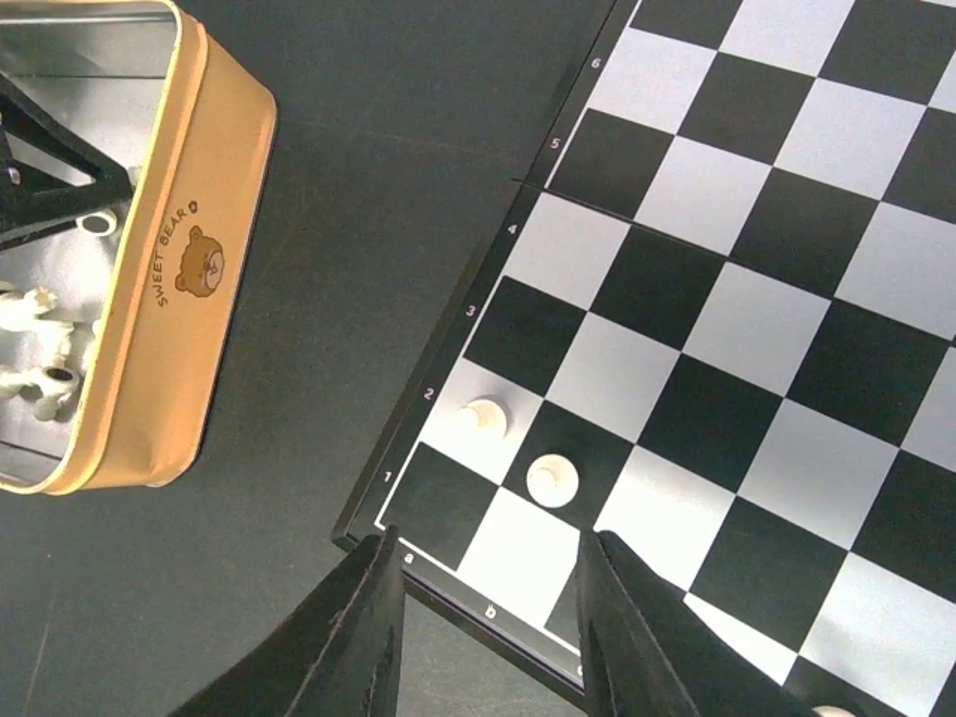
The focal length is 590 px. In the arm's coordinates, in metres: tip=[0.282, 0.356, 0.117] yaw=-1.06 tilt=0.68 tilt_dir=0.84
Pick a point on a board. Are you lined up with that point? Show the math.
Board: pixel (705, 312)
Going straight down, the gripper lands at: (559, 518)
Offset right in the picture ≈ 0.046 m
Offset up in the picture ≈ 0.062 m
Picture right, in the arm's axes = (cos(yaw), sin(yaw)) = (cos(-1.06), sin(-1.06)) = (0.489, -0.872)
Picture up, in the arm's axes = (-sin(yaw), cos(yaw)) = (0.872, 0.489)
Move = offset right × picture right + offset up × picture up = 0.046 × (0.489, -0.872) + 0.062 × (0.872, 0.489) = (0.077, -0.010) m
Goal = tip + move = (0.282, 0.356) + (0.077, -0.010) = (0.359, 0.346) m
Distance to move = √(0.077² + (-0.010)²) = 0.078 m
Lined up (within 0.02 m)? 0.078 ≥ 0.02, so no
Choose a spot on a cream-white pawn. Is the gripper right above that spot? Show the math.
Cream-white pawn: pixel (553, 474)
Going straight down, the gripper lands at: (559, 518)
Offset right in the picture ≈ -0.001 m
Offset up in the picture ≈ 0.014 m
Picture right, in the arm's axes = (cos(yaw), sin(yaw)) = (cos(-1.06), sin(-1.06)) = (0.489, -0.872)
Picture up, in the arm's axes = (-sin(yaw), cos(yaw)) = (0.872, 0.489)
Move = offset right × picture right + offset up × picture up = -0.001 × (0.489, -0.872) + 0.014 × (0.872, 0.489) = (0.012, 0.008) m
Goal = tip + move = (0.282, 0.356) + (0.012, 0.008) = (0.294, 0.364) m
Distance to move = √(0.012² + 0.008²) = 0.014 m
Lined up (within 0.02 m)? 0.014 < 0.02, so yes
